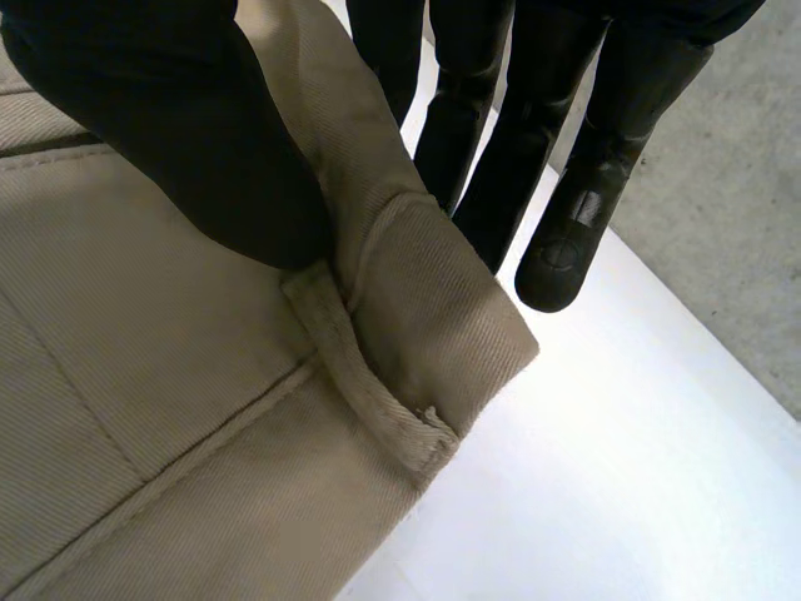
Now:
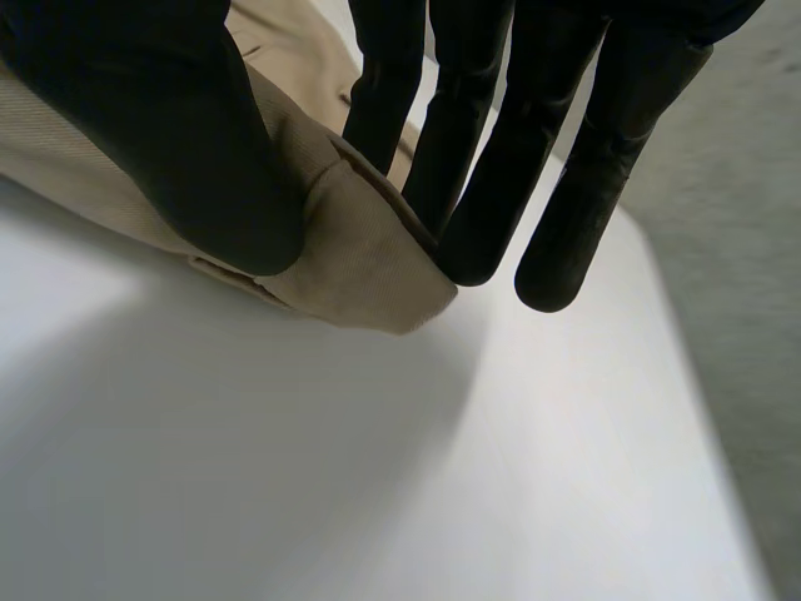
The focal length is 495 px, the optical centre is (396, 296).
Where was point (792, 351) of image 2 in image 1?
out of view
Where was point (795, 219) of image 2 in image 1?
out of view
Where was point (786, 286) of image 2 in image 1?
out of view
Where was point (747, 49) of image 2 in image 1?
out of view
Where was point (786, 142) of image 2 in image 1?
out of view
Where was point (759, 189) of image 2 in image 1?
out of view
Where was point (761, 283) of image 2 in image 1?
out of view
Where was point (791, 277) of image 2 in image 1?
out of view
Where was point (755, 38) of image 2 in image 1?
out of view
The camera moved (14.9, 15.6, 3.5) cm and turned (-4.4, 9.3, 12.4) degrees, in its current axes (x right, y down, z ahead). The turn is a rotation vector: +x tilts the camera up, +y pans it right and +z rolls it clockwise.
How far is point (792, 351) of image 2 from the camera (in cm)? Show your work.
Same point in image 1: out of view, so can't triangulate
Depth by eye ≈ 62.5 cm
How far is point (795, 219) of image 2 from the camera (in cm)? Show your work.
Same point in image 1: out of view, so can't triangulate
Depth by eye ≈ 55.9 cm
